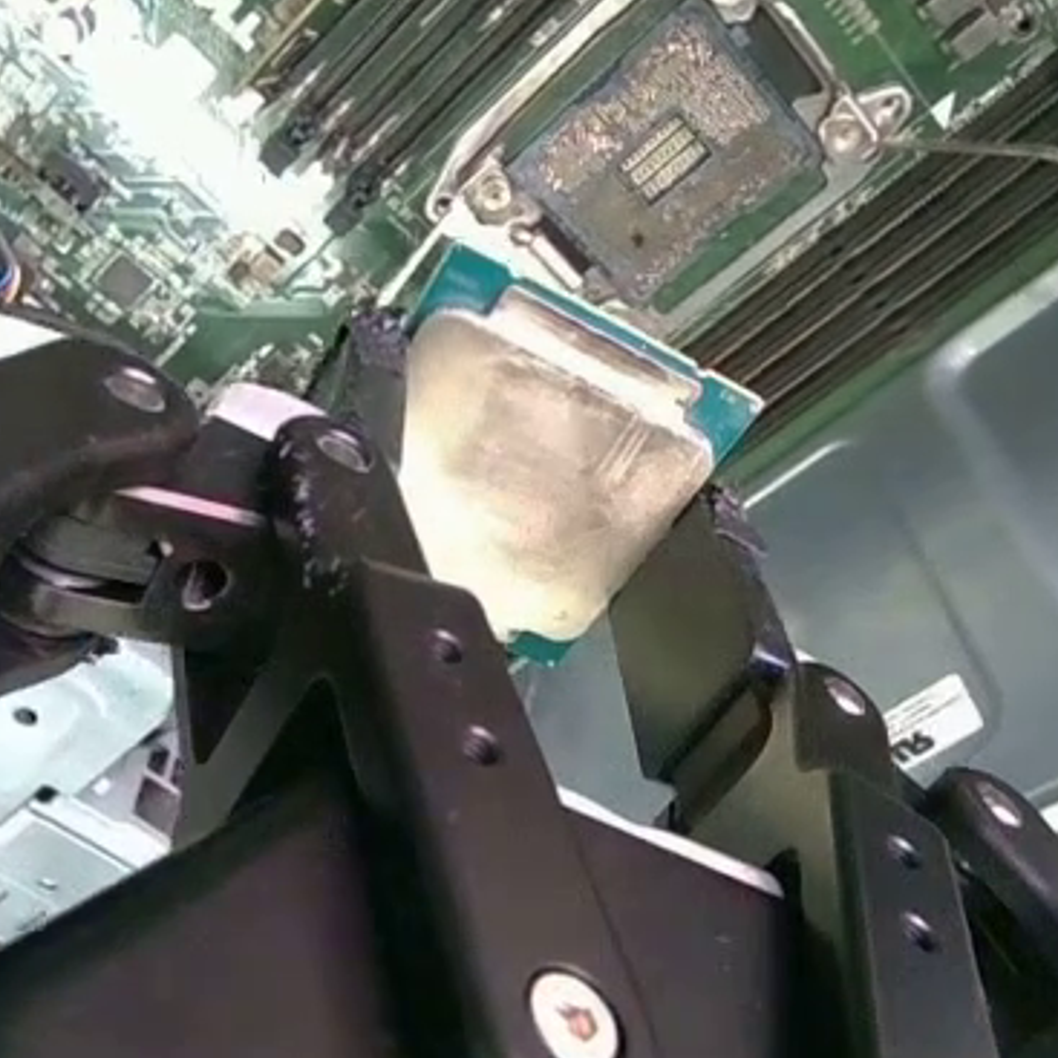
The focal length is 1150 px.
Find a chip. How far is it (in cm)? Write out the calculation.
Position in the image: (687, 136)
Edge pixels: (574, 248), (768, 75)
Span in the image = sqrt((768 - 574)**2 + (248 - 75)**2) = 260 px
Actual span ~ 5.9 cm
Depth = focal length * actual span / span in the image = 1150 * 5.9 / 260 = 26.1 cm
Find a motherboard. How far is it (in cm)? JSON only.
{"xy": [681, 79], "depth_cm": 26.4}
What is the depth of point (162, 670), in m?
0.269
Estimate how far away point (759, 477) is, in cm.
32.8
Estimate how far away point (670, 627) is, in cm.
14.3
